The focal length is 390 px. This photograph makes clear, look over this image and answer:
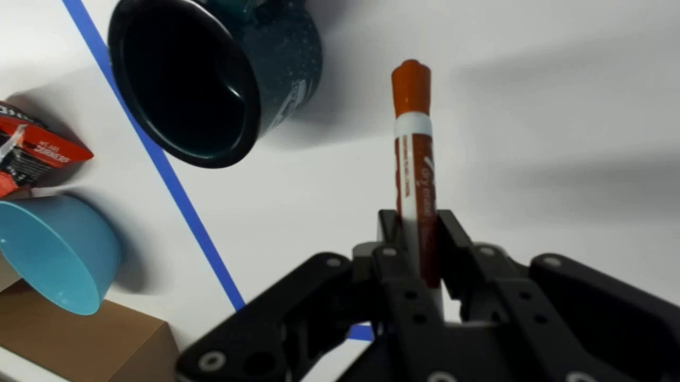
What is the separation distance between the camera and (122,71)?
232 mm

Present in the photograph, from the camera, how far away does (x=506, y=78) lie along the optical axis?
24.7 cm

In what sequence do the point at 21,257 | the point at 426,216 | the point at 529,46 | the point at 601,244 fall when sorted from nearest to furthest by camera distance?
the point at 426,216 < the point at 529,46 < the point at 601,244 < the point at 21,257

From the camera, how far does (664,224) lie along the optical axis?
0.26 meters

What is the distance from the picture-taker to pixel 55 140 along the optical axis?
0.43 metres

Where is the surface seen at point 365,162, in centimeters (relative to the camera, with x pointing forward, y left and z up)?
(31.8, -1.9, 2.4)

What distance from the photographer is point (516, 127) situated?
259 mm

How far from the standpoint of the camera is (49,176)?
1.667 feet

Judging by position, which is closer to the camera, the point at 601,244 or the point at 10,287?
the point at 601,244

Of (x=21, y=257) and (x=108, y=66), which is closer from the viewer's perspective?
(x=108, y=66)

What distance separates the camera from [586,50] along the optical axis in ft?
0.73

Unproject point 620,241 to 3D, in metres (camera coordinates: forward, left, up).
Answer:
(0.272, -0.194, -0.034)

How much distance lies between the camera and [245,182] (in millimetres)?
381

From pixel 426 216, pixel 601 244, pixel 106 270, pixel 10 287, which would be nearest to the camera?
pixel 426 216

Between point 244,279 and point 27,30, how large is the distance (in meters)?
0.34

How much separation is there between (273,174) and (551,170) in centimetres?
22.7

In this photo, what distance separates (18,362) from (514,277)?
703 millimetres

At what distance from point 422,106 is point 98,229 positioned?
0.47 meters

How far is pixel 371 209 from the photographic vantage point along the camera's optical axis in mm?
339

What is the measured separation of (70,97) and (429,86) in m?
0.40

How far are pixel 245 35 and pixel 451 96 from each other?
14.1 centimetres

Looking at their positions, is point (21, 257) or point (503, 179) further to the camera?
point (21, 257)

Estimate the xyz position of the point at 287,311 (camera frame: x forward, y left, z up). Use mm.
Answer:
(98, 14, -30)
